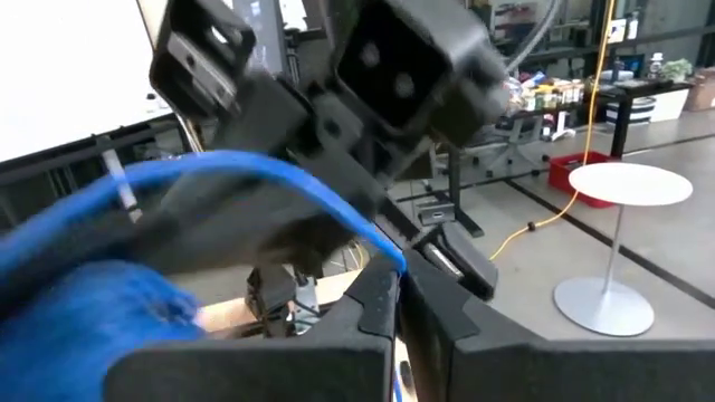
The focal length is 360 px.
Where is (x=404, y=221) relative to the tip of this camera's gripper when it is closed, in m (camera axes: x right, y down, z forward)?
(0.007, -0.010, 0.049)

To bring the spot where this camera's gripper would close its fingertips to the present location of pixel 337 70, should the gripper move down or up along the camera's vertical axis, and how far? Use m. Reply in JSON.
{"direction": "up", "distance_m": 0.072}

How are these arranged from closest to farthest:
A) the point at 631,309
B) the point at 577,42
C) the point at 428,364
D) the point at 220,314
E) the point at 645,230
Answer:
the point at 428,364 → the point at 220,314 → the point at 631,309 → the point at 645,230 → the point at 577,42

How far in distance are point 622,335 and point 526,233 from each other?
88.9cm

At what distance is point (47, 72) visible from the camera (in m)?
2.072

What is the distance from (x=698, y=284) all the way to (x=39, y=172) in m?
3.593

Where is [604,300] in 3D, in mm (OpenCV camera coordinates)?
(1140, 469, 1696)

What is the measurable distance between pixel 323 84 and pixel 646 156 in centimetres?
385.3

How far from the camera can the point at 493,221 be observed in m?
2.499

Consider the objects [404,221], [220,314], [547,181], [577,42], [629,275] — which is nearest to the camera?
[404,221]

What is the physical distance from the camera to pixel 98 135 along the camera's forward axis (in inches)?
92.33

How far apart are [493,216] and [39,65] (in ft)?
9.711

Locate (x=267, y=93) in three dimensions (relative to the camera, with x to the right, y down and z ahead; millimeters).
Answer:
(-36, -40, 132)

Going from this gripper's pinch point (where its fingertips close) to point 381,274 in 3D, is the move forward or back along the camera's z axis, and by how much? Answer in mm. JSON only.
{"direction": "back", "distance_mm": 22}

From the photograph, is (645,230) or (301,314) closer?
(301,314)

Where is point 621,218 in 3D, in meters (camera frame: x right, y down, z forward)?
(1.148, 0.072, 1.596)

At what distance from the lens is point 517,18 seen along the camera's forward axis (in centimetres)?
348.9

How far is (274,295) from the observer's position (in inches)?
26.17

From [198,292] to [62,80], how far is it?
1.504 metres

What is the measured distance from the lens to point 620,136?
274.4 cm

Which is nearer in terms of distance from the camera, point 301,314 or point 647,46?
point 301,314

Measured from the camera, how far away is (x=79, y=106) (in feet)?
7.314

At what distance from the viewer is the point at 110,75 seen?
2.351 m

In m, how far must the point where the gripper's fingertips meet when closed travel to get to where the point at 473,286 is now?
0.053

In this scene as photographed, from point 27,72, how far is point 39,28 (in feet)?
0.851

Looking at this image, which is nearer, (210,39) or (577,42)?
(210,39)

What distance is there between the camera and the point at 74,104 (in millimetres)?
2204
